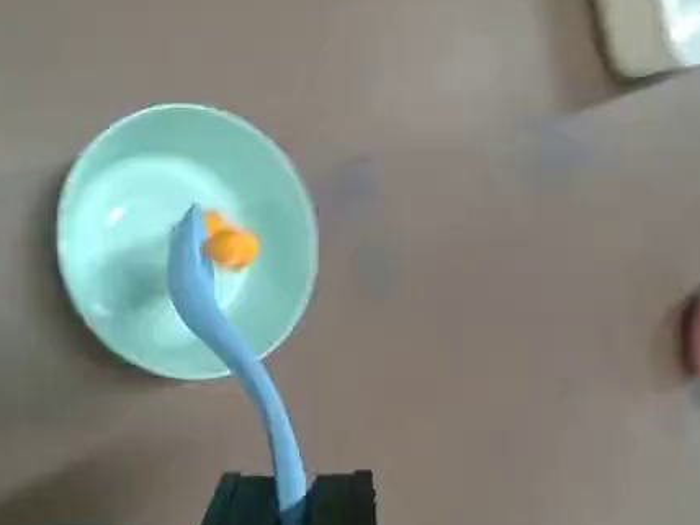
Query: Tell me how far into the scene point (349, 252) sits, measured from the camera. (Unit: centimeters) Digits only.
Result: 38.4
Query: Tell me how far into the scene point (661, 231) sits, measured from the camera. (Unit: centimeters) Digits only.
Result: 62.3
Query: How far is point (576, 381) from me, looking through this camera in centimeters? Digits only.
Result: 52.4
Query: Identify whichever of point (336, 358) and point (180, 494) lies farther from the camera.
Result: point (336, 358)
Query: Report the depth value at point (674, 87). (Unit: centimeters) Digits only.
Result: 65.1
